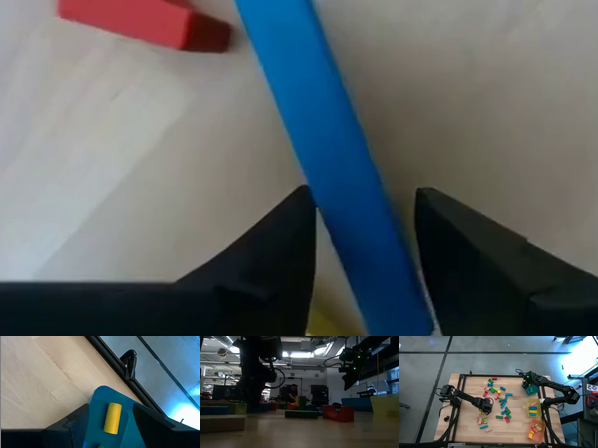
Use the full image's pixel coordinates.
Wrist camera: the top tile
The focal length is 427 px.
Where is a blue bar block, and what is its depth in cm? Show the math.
Location: (319, 117)
Opposite edges: (299, 162), (365, 137)
Apparent span = √((365 − 299)² + (162 − 137)²) = 71 px
Actual span ≈ 1.5 cm
Depth = focal length × actual span ÷ apparent span = 427 × 1.5 ÷ 71 = 9.0 cm
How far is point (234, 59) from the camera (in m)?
0.119
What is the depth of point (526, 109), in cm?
11.7
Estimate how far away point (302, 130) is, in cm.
9.0
